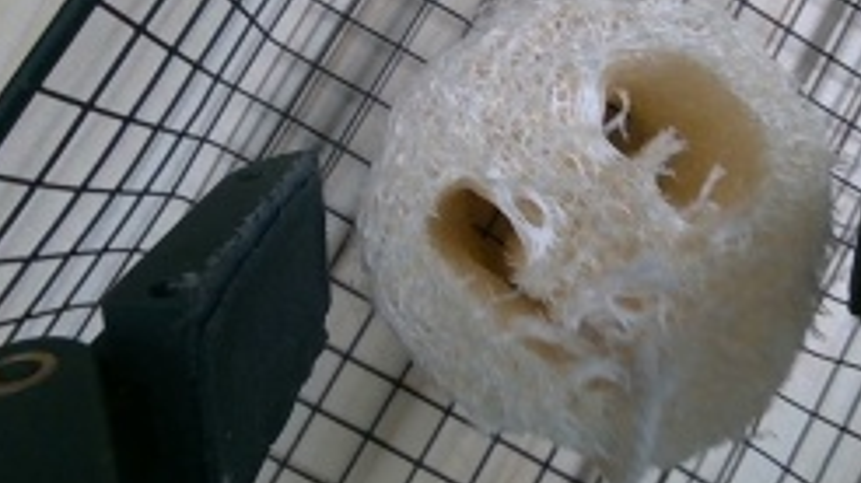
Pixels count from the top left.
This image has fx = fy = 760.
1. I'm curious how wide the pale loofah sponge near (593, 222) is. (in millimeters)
60
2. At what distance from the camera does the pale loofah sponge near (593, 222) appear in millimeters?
95
